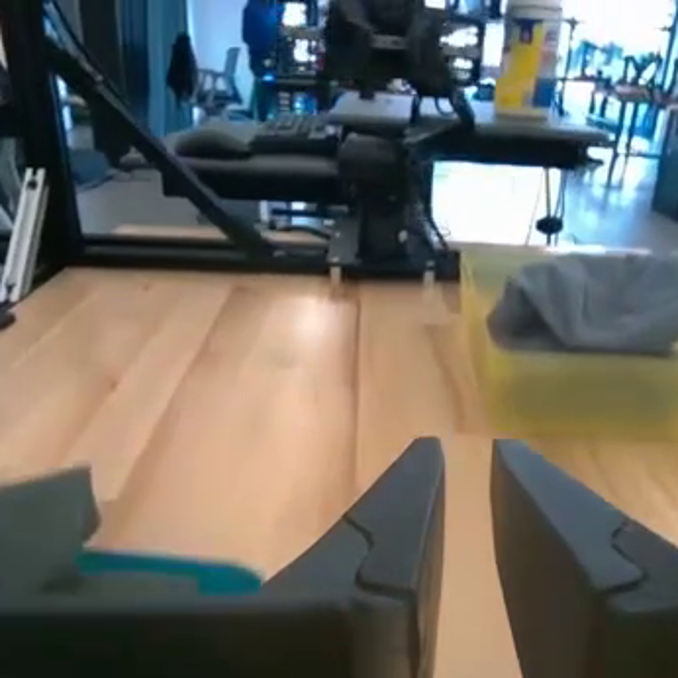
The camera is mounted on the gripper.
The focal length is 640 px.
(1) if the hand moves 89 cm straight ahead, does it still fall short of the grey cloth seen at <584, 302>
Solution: No.
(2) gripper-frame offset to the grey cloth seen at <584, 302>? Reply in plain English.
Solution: Using the gripper's own axes, the move from the fingertips to the grey cloth seen at <584, 302> is 11.5 cm to the right, 7.2 cm down and 35.7 cm forward.
